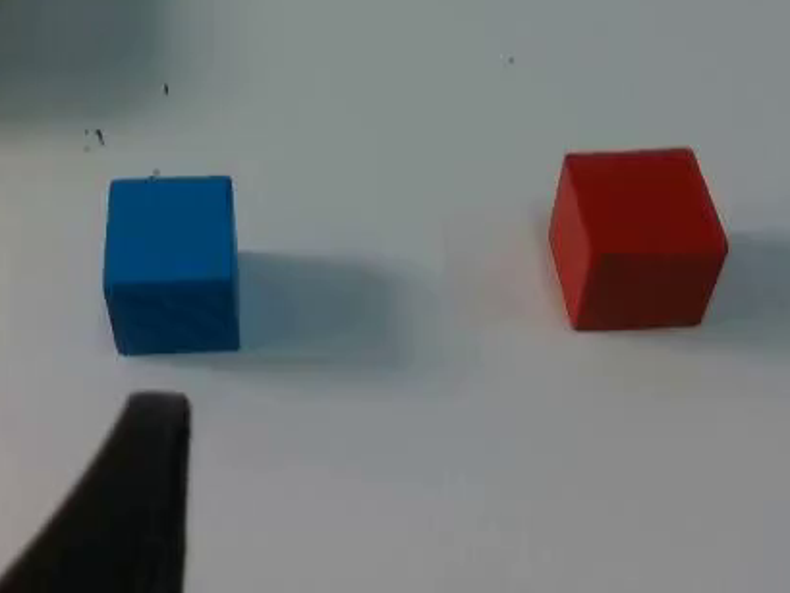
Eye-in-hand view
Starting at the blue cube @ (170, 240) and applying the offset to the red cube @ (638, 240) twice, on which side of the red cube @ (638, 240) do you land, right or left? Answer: right
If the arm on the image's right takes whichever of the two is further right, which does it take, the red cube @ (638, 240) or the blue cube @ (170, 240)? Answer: the red cube
